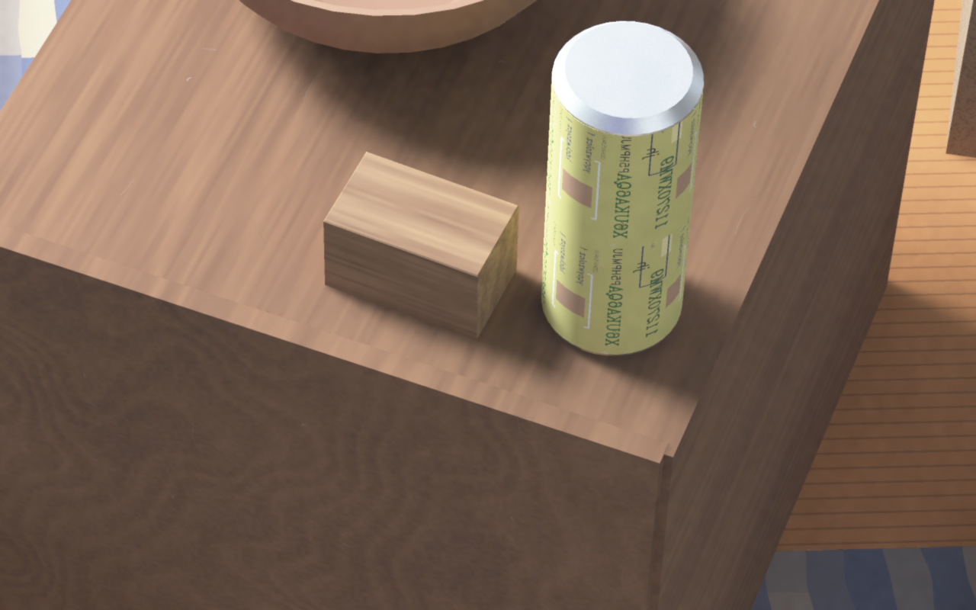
Compute the norm of the vector from the spot at pixel (738, 510) to the spot at pixel (365, 49). Answer in feet. Answer: Just about 1 ft.
please estimate depth for the block seen at (421, 245)
Answer in feet. Answer: It's roughly 4 ft from the lens.
Camera distance of the can seen at (620, 186) (feet)? Answer: Depth: 4 ft.
Which one is deeper in the image, the spot at pixel (957, 187) or the spot at pixel (569, 461)? Answer: The spot at pixel (957, 187), by depth.
